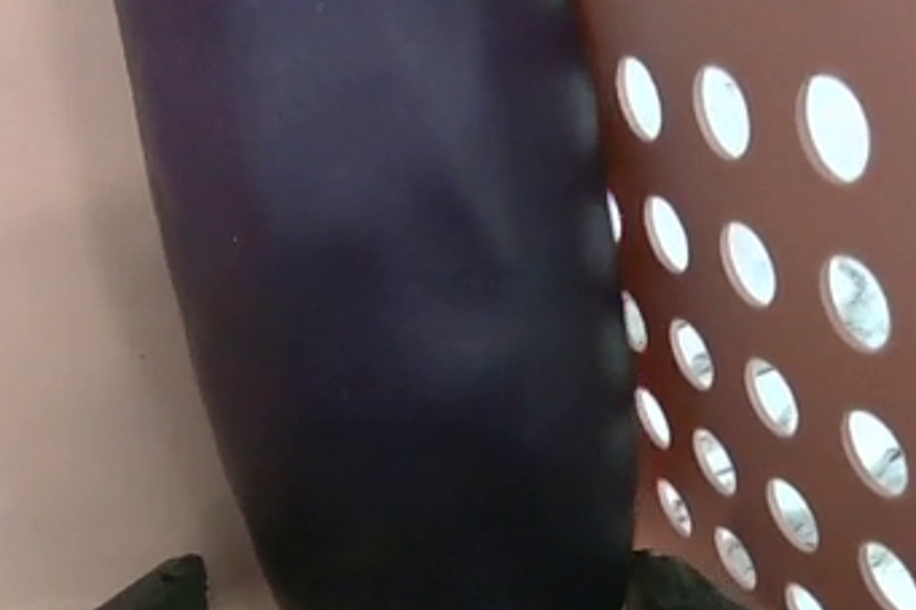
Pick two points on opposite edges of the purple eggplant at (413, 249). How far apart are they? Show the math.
Physical size ≈ 4.6 cm
Edges: (181, 299), (607, 209)
Size in pixels = √((607 - 181)² + (299 - 209)²) = 435 px
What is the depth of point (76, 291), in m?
0.135
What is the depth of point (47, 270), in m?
0.133
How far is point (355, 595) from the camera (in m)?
0.120
